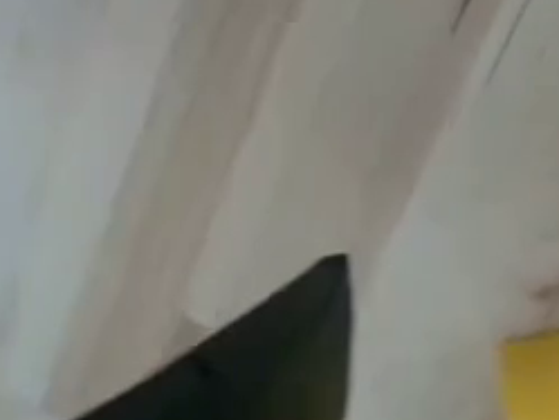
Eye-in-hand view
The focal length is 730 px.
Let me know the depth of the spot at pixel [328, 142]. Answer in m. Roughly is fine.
0.18 m
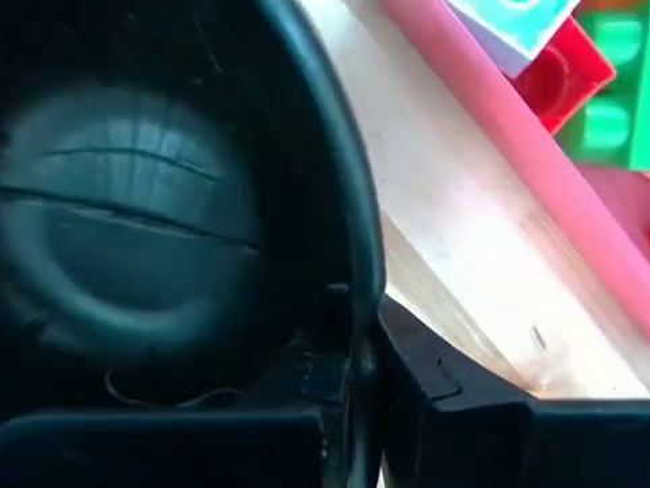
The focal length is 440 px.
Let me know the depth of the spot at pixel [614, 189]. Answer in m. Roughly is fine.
0.20 m
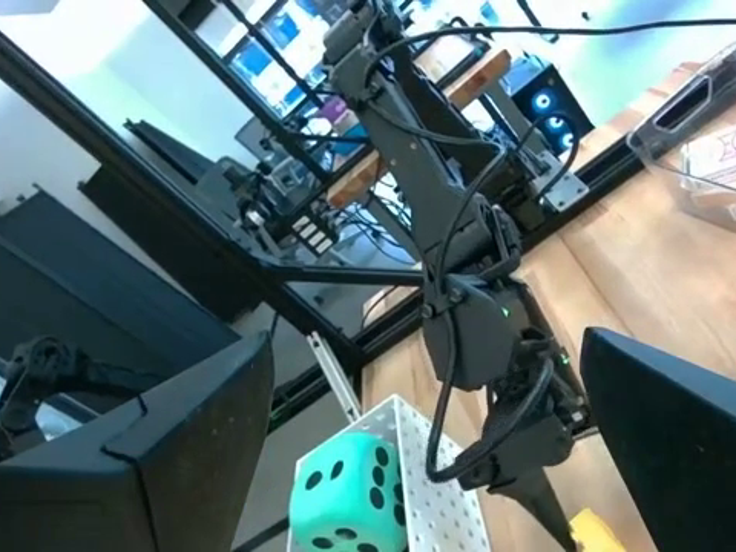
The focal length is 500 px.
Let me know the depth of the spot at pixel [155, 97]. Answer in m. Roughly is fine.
3.80 m
